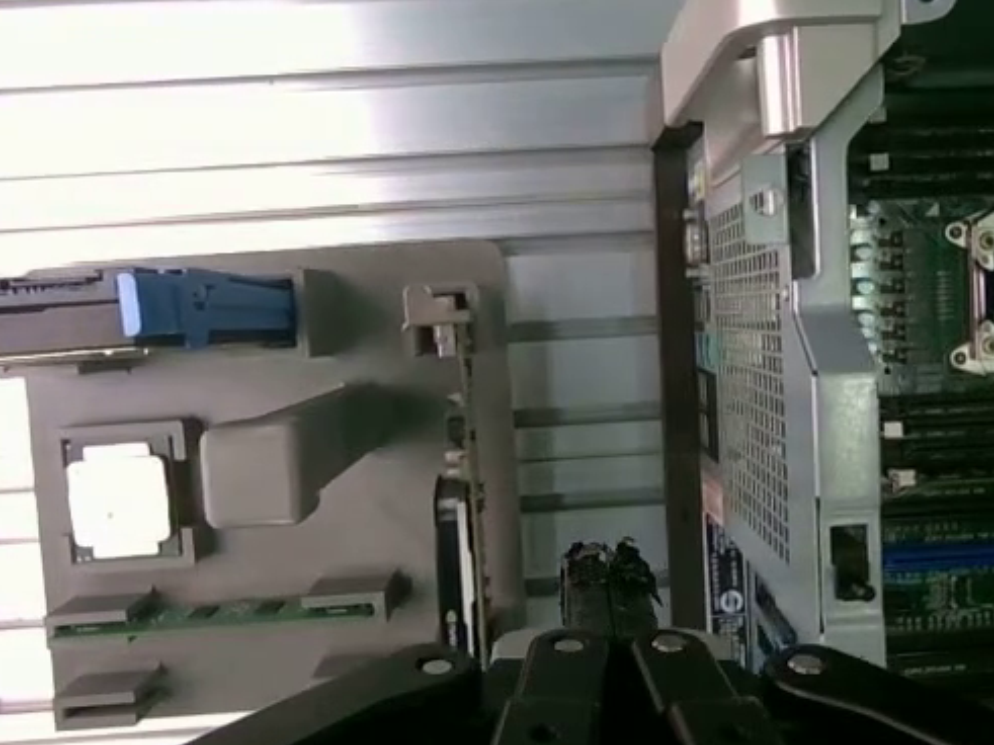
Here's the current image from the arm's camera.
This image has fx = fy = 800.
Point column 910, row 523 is 1.6 centimeters above the table.
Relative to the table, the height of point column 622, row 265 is 0.0 centimeters.
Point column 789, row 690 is 27.1 centimeters above the table.
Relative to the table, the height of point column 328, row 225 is 0.0 centimeters.
